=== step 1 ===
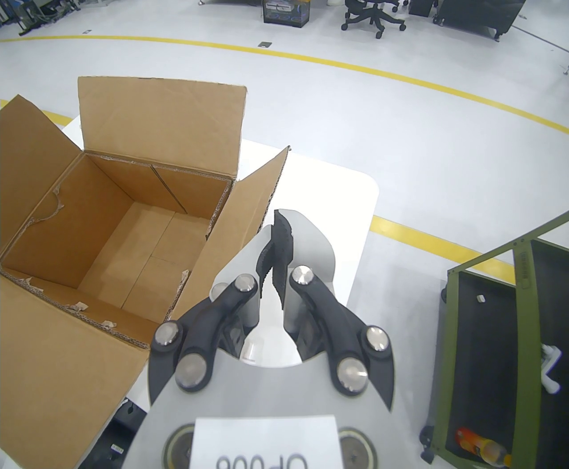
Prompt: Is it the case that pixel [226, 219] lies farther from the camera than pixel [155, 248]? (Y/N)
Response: N

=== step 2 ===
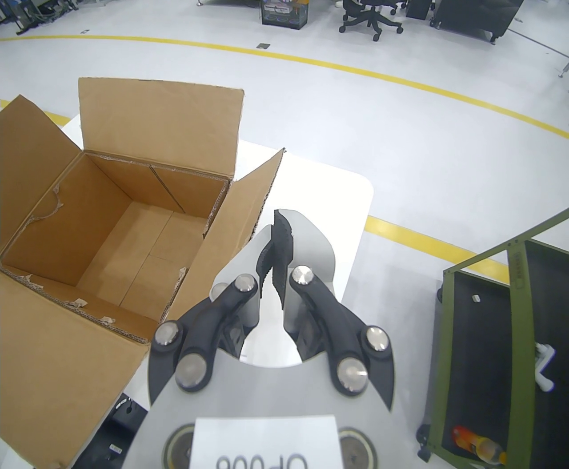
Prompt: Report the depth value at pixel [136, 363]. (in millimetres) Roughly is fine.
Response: The camera sees pixel [136, 363] at a depth of 203 millimeters.

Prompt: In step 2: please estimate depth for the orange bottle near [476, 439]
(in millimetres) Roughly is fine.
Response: The distance between the camera and the orange bottle near [476, 439] comes out to 551 millimeters.

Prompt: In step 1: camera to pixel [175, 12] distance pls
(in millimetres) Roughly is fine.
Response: Pixel [175, 12] has a depth from the camera of 2547 millimeters.

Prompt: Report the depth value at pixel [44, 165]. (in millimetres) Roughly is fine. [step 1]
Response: Measured from the camera, pixel [44, 165] is 315 millimeters away.

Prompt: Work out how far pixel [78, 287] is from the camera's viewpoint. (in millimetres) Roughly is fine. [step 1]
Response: Pixel [78, 287] lies at roughly 409 millimeters from the camera.

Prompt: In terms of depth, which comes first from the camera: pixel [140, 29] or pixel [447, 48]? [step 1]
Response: Looking at pixel [140, 29] and pixel [447, 48], the camera sits closer to pixel [447, 48].

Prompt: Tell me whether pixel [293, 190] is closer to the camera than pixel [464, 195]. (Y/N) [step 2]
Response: Y

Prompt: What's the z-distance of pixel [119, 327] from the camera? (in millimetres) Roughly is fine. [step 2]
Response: Pixel [119, 327] is at a depth of 239 millimeters.

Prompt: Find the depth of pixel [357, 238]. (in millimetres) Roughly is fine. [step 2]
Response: The estimated depth of pixel [357, 238] from the camera is 441 millimeters.

